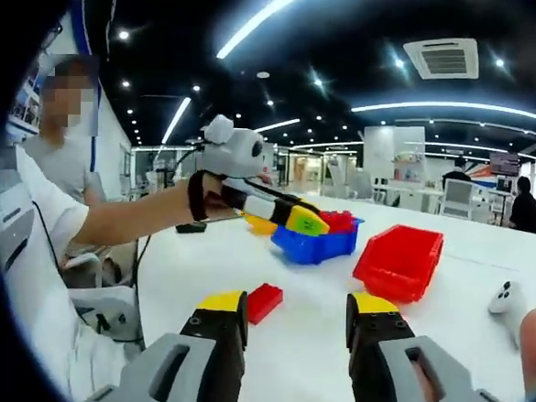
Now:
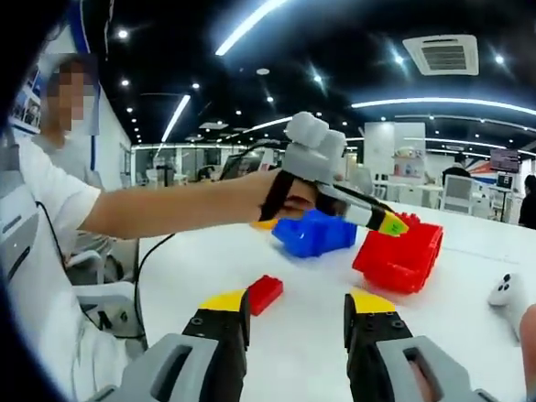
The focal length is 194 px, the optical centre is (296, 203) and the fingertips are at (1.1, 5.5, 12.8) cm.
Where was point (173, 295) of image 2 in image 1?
[171, 300]
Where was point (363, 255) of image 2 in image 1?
[363, 263]
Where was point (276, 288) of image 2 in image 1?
[276, 296]
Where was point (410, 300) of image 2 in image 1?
[411, 309]
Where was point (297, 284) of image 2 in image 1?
[297, 292]
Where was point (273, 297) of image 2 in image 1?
[273, 305]
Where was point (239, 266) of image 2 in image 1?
[238, 272]
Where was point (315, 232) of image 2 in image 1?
[315, 239]
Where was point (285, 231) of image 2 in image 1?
[285, 237]
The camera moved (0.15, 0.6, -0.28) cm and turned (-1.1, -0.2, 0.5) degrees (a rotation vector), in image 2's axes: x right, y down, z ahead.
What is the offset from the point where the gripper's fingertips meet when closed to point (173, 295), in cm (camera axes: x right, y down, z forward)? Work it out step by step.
Match in image 1: (171, 300)
Lens distortion: too large to triangulate
Estimated depth ≈ 21.4 cm
Right of the camera ≈ -17.6 cm
Down from the camera ≈ 13.3 cm
From the fingertips = (right, down, depth) − fingertips = (-17.6, 13.3, 21.4) − (1.1, 5.5, 12.8) = (-18.7, 7.8, 8.6) cm
Between the fingers? no
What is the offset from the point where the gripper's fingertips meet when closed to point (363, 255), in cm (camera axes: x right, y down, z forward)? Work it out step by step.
Match in image 1: (363, 263)
Lens distortion: small
Without the rotation = (363, 263) rotated by (1.1, 0.2, -0.5) degrees = (364, 258)
Shift in y = 258 − 255 = 3 px, too small to triangulate
Estimated depth ≈ 27.7 cm
Right of the camera ≈ 10.3 cm
Down from the camera ≈ 8.0 cm
From the fingertips = (right, down, depth) − fingertips = (10.3, 8.0, 27.7) − (1.1, 5.5, 12.8) = (9.2, 2.5, 14.9) cm
Between the fingers? no
